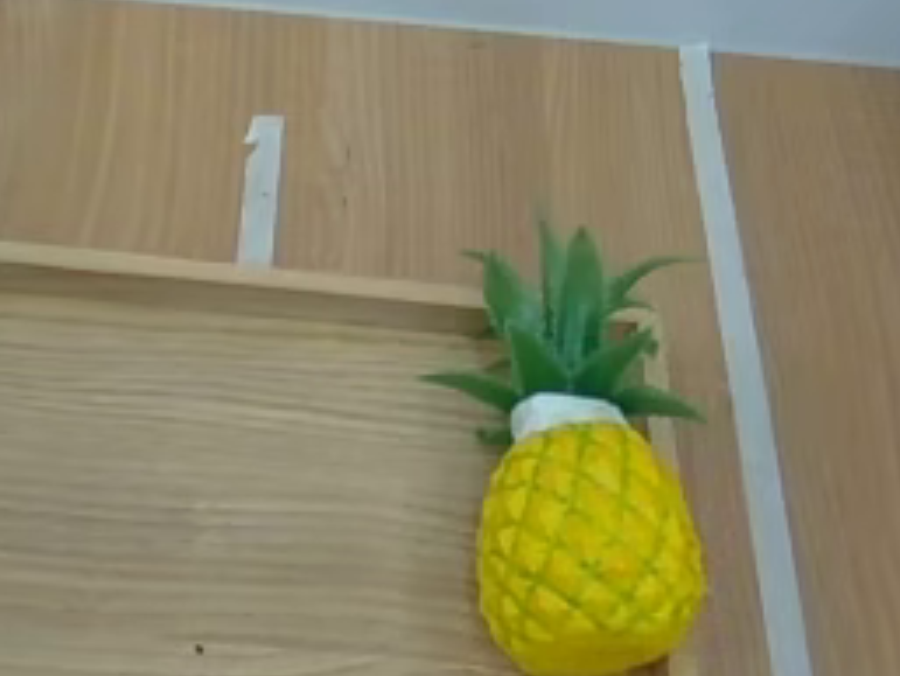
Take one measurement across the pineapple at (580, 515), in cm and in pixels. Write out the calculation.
Physical size ≈ 12.9 cm
Endpoints: (542, 225), (602, 673)
Size in pixels = √((602 - 542)² + (673 - 225)²) = 452 px
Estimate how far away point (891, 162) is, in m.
0.505
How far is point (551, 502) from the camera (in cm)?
34.3
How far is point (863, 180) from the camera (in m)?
0.499
